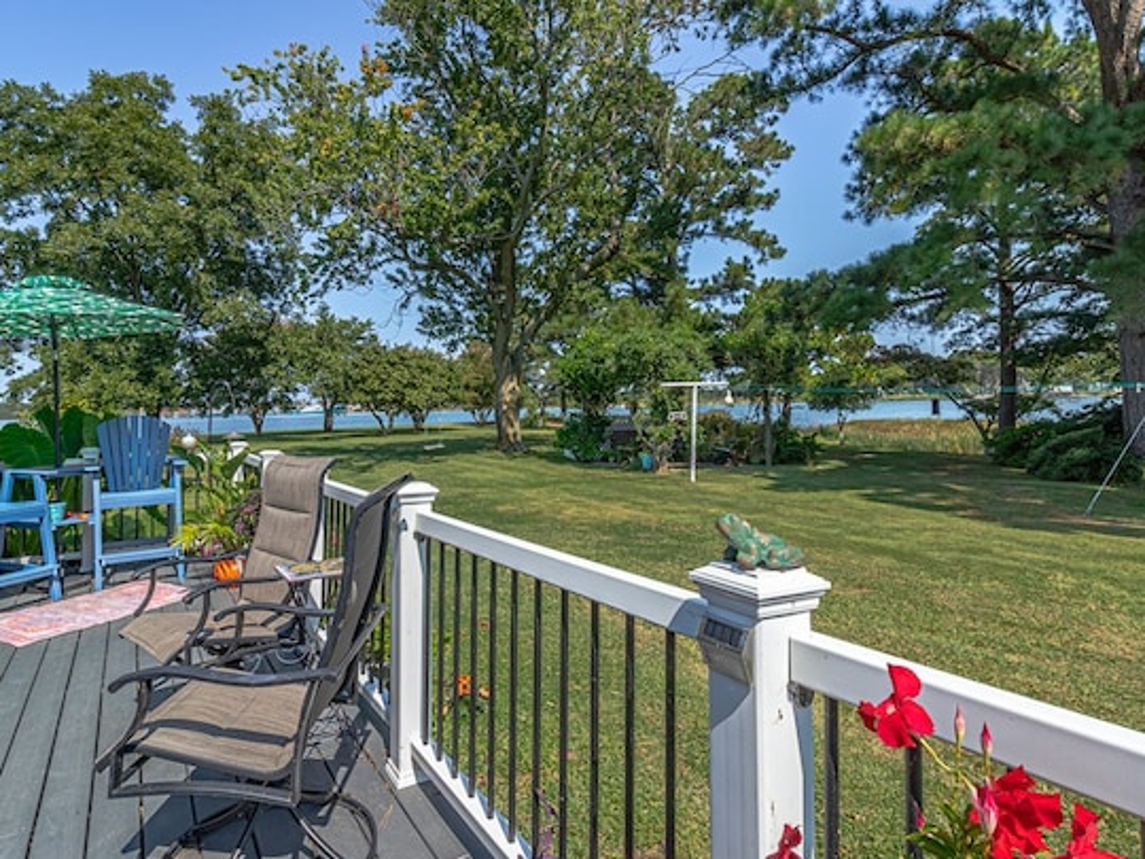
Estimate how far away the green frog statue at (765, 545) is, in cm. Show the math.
Opposite edges: (715, 521), (802, 566)
Actual span ≈ 15.7 cm
Span in the image = √((802 - 715)² + (566 - 521)²) = 98 px
Focal length ≈ 690 px
Depth = focal length × actual span / span in the image = 690 × 15.7 / 98 = 110.5 cm
